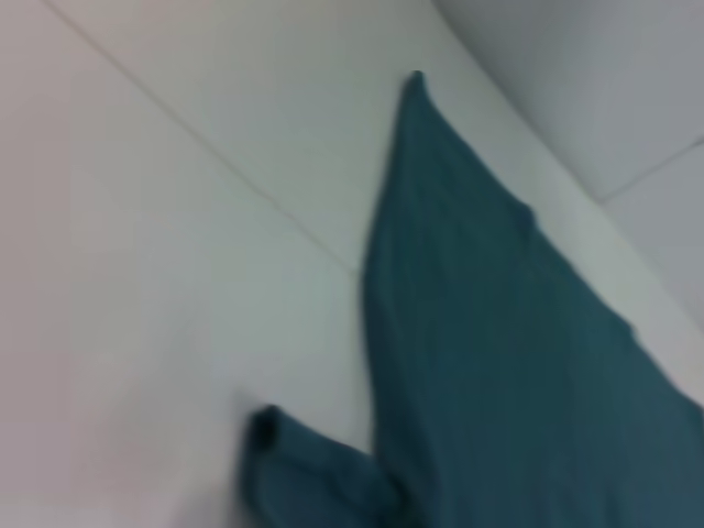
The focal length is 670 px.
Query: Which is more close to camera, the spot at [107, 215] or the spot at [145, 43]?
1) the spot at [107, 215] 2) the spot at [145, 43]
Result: 1
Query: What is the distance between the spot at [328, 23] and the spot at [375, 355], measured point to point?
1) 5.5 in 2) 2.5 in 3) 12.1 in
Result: 3
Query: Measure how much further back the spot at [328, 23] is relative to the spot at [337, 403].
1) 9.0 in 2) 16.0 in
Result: 1
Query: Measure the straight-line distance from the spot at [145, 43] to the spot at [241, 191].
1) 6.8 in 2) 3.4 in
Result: 2
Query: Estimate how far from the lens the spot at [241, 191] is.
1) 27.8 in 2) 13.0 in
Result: 2
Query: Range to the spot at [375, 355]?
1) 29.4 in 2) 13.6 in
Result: 2
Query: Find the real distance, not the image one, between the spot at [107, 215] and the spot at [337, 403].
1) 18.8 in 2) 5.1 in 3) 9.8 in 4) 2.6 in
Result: 2
